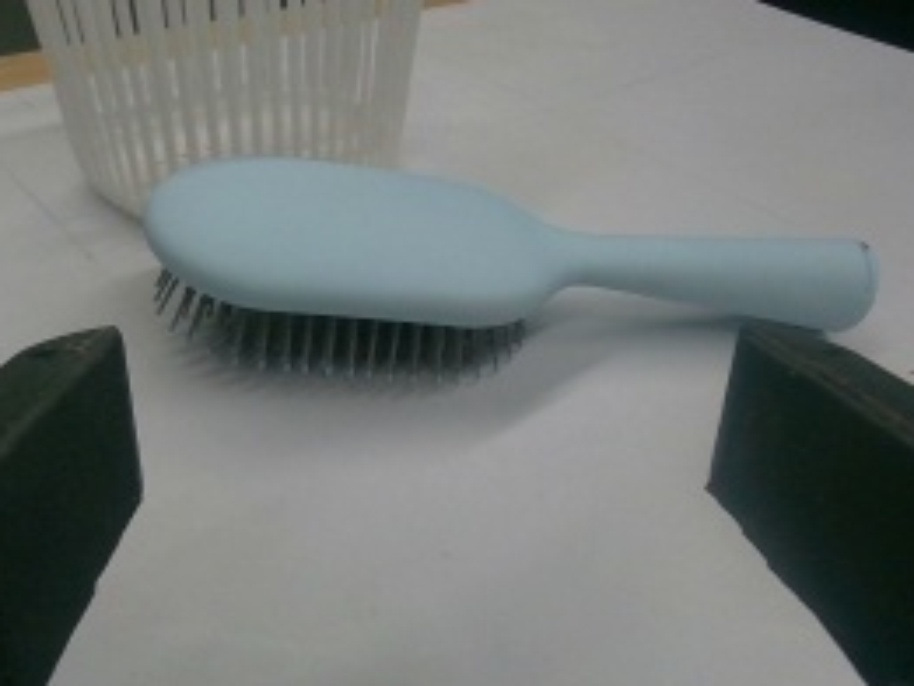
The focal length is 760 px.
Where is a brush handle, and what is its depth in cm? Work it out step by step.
Pixel: (800, 281)
Edges: (714, 310), (716, 240)
Size in pixels = √((716 − 714)² + (310 − 240)²) = 70 px
True size ≈ 2.1 cm
Distance from the camera = focal length × true size ÷ size in pixels = 760 × 2.1 ÷ 70 = 22.8 cm
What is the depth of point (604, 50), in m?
0.447
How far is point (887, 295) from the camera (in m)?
0.277
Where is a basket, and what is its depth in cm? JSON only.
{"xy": [194, 78], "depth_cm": 23.9}
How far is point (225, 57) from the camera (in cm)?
23.4
